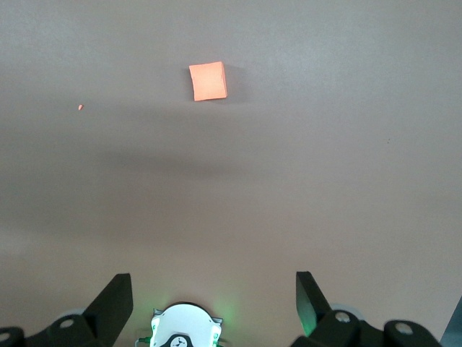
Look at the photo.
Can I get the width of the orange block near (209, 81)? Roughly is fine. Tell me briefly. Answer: Around 62 mm, I'd say.
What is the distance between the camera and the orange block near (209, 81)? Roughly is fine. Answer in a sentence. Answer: That's 525 mm.
